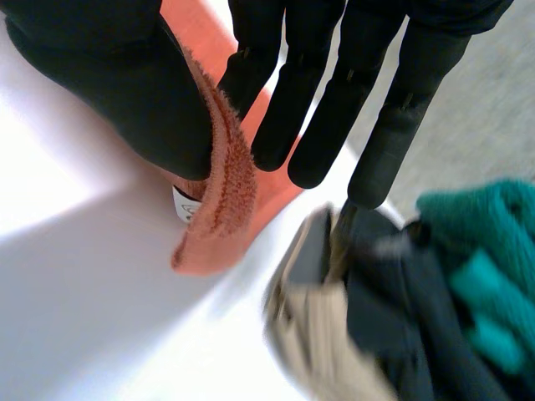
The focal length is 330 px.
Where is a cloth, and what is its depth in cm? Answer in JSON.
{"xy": [307, 309], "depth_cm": 20.5}
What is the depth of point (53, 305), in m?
0.154
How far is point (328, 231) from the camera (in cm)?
32.4
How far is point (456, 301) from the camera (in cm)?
18.9
